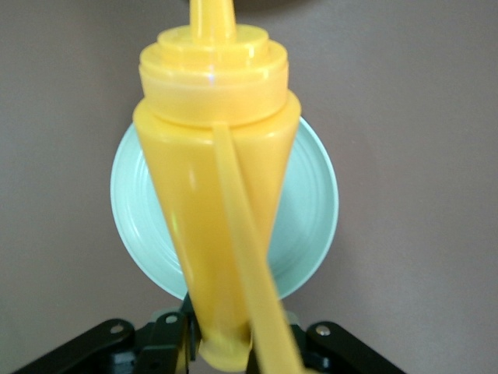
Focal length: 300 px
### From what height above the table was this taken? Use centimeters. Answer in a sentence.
It's 26.7 centimeters up.

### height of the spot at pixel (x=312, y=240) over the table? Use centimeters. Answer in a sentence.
Its height is 1.7 centimeters.

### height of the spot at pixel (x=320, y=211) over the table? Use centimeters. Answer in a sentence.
It's 1.7 centimeters up.

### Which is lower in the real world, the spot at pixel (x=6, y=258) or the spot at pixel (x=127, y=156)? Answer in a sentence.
The spot at pixel (x=6, y=258) is lower.

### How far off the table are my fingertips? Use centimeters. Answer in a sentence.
The tips are 12.2 centimeters up.

